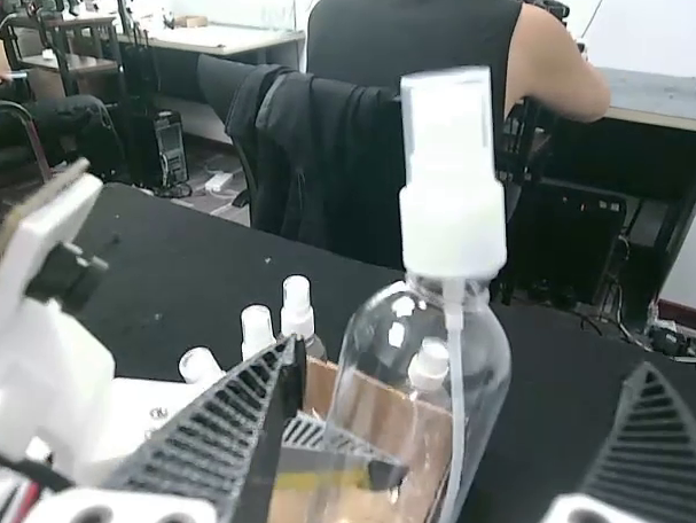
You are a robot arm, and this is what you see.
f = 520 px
Q: In this picture, how far from the camera is the spot at <351, 459>?
A: 13.7 centimeters
Q: In this picture, how far from the camera is the spot at <287, 157>?
A: 87.6 centimeters
Q: In this picture, how far from the camera is the spot at <407, 494>?
A: 13.4 centimeters
Q: In this picture, how far from the camera is the spot at <669, 314>?
A: 154.1 centimeters
Q: In this picture, how far from the camera is the spot at <635, 16>?
A: 155.8 centimeters
Q: In this picture, how far from the camera is the spot at <34, 354>?
A: 12.8 centimeters
Q: Tell me the distance from the viewpoint to the spot at <122, 396>.
A: 16.2 centimeters
Q: Distance from the spot at <287, 157> to the spot at <407, 494>?
A: 78.8 centimeters
